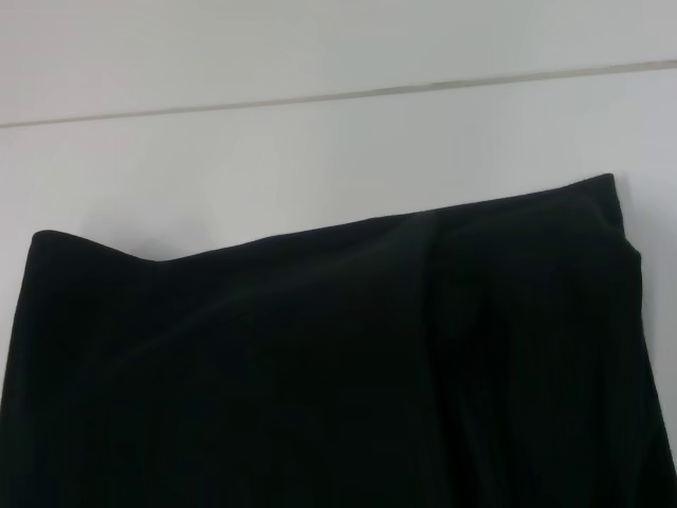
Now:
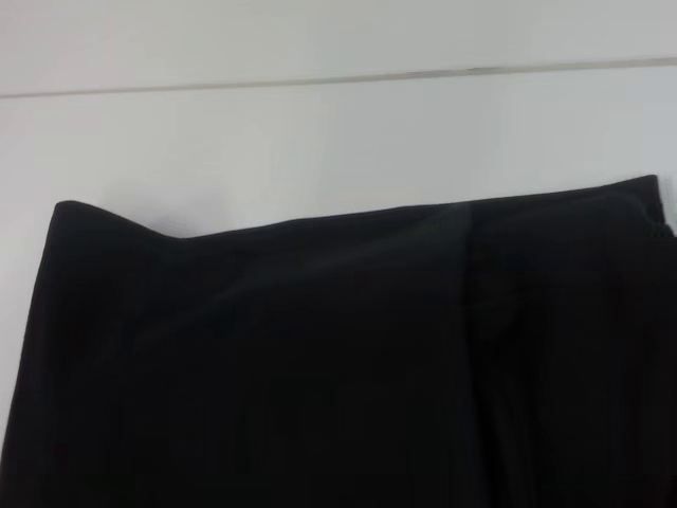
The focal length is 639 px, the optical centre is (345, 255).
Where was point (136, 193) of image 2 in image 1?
[119, 219]
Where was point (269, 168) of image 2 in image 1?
[244, 188]
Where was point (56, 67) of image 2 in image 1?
[41, 100]
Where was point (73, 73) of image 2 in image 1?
[57, 105]
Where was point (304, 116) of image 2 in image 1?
[276, 135]
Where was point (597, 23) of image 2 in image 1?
[552, 28]
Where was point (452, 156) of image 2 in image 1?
[417, 166]
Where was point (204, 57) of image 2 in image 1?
[181, 83]
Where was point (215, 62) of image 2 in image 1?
[191, 87]
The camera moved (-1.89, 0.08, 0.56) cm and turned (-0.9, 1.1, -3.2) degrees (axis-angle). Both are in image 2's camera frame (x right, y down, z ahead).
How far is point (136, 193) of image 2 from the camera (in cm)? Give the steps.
In image 1: (119, 219)
Lens distortion: small
With the camera's turn undone = (119, 219) rotated by (0.9, -1.1, 3.2) degrees = (108, 196)
Shift in x = 108 - 136 = -28 px
Pixels from centre = 108 - 345 = -237 px
Depth = (focal length * move right - pixels from centre * move ahead) / shift = (639 * (-1.89) - (-237) * 0.56) / (-28) = (-1207.71 - (-132.72)) / (-28) = -1074.99 / (-28) = 38.4 cm
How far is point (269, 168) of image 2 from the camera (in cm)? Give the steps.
In image 1: (244, 188)
Lens distortion: small
With the camera's turn undone = (244, 188) rotated by (0.9, -1.1, 3.2) degrees = (235, 172)
Shift in x = 235 - 269 = -34 px
Pixels from centre = 235 - 345 = -110 px
Depth = (focal length * move right - pixels from centre * move ahead) / shift = (639 * (-1.89) - (-110) * 0.56) / (-34) = (-1207.71 - (-61.6)) / (-34) = -1146.11 / (-34) = 33.7 cm
